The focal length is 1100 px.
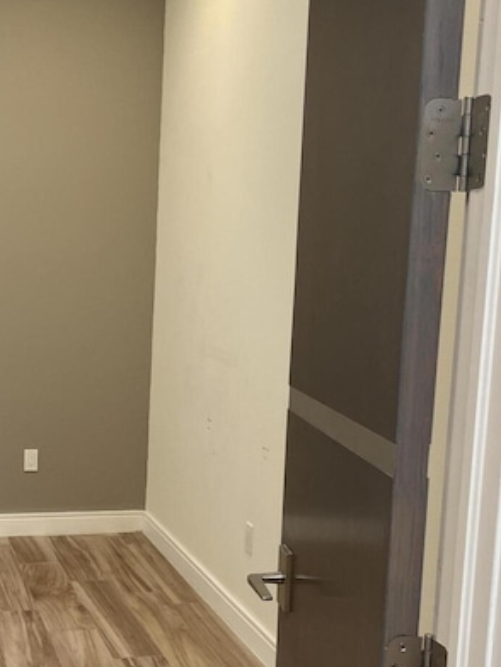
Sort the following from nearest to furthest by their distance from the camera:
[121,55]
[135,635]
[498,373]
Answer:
[498,373] < [135,635] < [121,55]

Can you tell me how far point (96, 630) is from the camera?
3938 mm

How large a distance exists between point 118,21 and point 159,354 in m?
1.53

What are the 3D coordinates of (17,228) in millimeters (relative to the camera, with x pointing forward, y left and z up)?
(5040, 1062, 477)

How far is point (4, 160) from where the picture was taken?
5.00 meters

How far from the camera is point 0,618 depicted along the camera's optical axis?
3.97 metres

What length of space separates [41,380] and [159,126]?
130cm

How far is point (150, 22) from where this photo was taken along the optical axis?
5206 millimetres

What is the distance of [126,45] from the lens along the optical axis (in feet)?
17.0

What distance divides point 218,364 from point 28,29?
1.87 metres

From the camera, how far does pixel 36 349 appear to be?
5098mm

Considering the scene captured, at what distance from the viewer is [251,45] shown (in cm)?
396

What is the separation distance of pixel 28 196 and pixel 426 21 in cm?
396

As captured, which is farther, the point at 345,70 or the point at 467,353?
the point at 345,70

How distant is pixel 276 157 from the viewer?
367cm

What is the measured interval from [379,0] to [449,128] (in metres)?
0.28

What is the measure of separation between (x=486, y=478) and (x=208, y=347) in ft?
10.5

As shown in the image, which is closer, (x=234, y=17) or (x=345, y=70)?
(x=345, y=70)

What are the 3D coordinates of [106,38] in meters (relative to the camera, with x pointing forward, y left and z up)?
(5.14, 0.66, 1.34)

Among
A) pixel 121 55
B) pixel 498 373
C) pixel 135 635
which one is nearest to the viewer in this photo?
pixel 498 373

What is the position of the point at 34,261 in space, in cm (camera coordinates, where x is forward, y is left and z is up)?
(507, 99, 33)

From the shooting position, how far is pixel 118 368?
526cm
